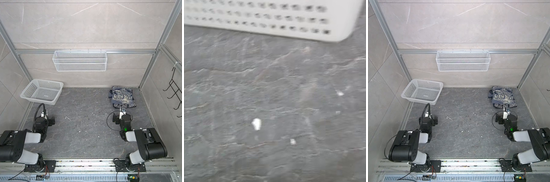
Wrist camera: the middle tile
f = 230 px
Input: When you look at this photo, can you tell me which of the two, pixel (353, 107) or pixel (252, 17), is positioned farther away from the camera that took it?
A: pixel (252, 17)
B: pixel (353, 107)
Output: A
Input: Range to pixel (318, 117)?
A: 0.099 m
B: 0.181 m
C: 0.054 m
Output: B
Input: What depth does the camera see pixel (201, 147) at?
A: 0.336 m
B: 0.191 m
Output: B
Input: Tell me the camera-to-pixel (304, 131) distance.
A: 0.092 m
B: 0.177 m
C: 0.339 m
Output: B
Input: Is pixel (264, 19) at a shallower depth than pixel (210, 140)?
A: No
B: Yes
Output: A
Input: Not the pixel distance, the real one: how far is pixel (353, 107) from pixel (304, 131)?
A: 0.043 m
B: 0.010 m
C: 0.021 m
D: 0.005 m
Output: A
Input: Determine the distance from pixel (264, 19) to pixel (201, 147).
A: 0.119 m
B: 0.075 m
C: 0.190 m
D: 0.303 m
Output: A
